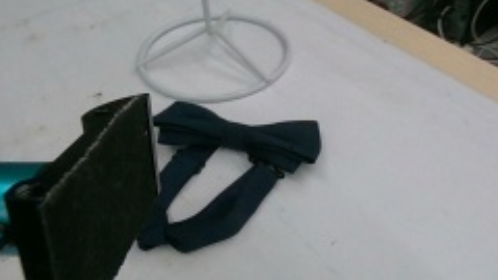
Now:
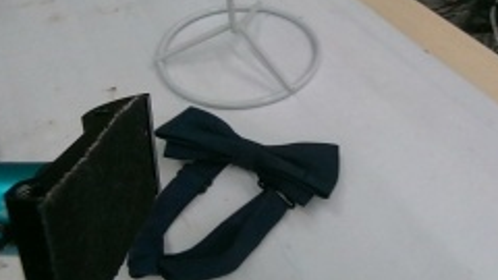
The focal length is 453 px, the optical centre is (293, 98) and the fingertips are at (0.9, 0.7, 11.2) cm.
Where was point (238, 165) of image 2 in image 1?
[228, 146]
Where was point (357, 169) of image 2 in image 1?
[337, 139]
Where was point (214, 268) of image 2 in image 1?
[217, 233]
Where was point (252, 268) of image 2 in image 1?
[251, 230]
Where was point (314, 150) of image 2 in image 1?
[297, 126]
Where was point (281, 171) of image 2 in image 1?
[269, 144]
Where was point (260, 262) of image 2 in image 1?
[258, 225]
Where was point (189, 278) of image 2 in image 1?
[195, 244]
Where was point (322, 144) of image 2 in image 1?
[303, 121]
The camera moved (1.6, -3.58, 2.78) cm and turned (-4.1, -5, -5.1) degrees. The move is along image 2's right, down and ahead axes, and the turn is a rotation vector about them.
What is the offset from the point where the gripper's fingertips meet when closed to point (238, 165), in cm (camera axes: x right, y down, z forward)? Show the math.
Same point in image 1: (228, 146)
Lens distortion: small
With the camera's turn undone = (228, 146) rotated by (4.1, 5, 5.1) degrees = (266, 109)
Shift in y = 109 − 165 = -56 px
Pixels from centre = 109 − 98 = 11 px
Depth = (focal length × move down − pixels from centre × move ahead) ÷ shift = (453 × (-3.58) − 11 × 2.78) ÷ (-56) = (-1621.74 − 30.58) ÷ (-56) = -1652.32 ÷ (-56) = 29.5 cm
Right of the camera = (x − centre x) × depth ÷ focal length = (238 − 293) × 29.5 ÷ 453 = -3.6 cm
Down from the camera = (y − centre y) × depth ÷ focal length = (165 − 98) × 29.5 ÷ 453 = 4.4 cm
Offset = (right, down, depth) − fingertips = (-3.6, 4.4, 29.5) − (0.9, 0.7, 11.2) = (-4.5, 3.7, 18.3) cm
Between the fingers? no
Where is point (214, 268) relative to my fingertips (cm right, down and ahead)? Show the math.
Same point in image 1: (217, 233)
Lens distortion: small
With the camera's turn undone = (217, 233) rotated by (4.1, 5, 5.1) degrees = (248, 192)
Shift in y = 192 − 268 = -76 px
Pixels from centre = 192 − 98 = 94 px
Depth = (focal length × move down − pixels from centre × move ahead) ÷ shift = (453 × (-3.58) − 94 × 2.78) ÷ (-76) = (-1621.74 − 261.32) ÷ (-76) = -1883.06 ÷ (-76) = 24.8 cm
Right of the camera = (x − centre x) × depth ÷ focal length = (214 − 293) × 24.8 ÷ 453 = -4.3 cm
Down from the camera = (y − centre y) × depth ÷ focal length = (268 − 98) × 24.8 ÷ 453 = 9.3 cm
Offset = (right, down, depth) − fingertips = (-4.3, 9.3, 24.8) − (0.9, 0.7, 11.2) = (-5.2, 8.6, 13.6) cm
Between the fingers? no
